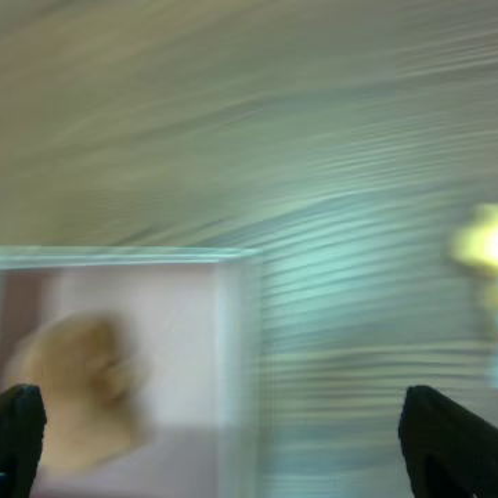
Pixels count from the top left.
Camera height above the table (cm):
36.5
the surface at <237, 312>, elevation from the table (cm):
0.0
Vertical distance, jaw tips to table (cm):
26.8
